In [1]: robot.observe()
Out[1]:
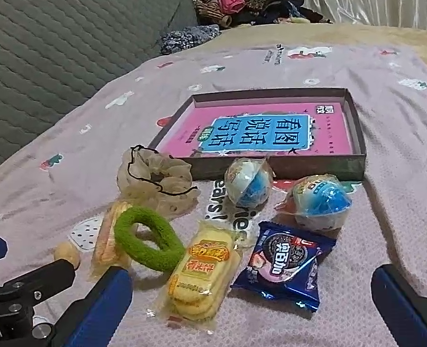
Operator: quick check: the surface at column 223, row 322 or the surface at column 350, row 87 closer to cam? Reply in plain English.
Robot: Comparing how far the surface at column 223, row 322 and the surface at column 350, row 87 are from the camera, the nearer is the surface at column 223, row 322.
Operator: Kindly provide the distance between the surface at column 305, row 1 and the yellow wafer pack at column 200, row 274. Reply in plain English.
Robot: The real-world distance between the surface at column 305, row 1 and the yellow wafer pack at column 200, row 274 is approximately 103.1 inches.
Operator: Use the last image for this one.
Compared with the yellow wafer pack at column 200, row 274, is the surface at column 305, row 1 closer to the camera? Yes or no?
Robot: No.
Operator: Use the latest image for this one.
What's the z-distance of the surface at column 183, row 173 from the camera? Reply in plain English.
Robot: The range from the camera to the surface at column 183, row 173 is 13.8 inches.
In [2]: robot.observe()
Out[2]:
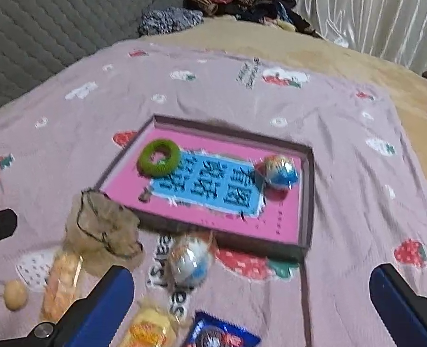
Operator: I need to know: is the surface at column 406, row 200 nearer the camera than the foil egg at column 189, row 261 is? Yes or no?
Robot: No.
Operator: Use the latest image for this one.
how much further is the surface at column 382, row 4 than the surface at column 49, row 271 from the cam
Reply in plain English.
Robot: How much farther the surface at column 382, row 4 is than the surface at column 49, row 271 from the camera: 63.0 inches.
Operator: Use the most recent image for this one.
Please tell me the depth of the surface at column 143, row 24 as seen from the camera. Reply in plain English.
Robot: Along the camera's viewing axis, the surface at column 143, row 24 is 47.5 inches out.
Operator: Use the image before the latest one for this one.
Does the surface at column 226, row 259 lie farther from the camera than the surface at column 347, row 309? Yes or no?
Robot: Yes.
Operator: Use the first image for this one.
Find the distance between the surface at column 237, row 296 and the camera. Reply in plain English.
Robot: The camera sees the surface at column 237, row 296 at a depth of 8.4 inches.
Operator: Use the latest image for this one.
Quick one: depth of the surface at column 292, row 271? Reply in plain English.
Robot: The estimated depth of the surface at column 292, row 271 from the camera is 13.3 inches.
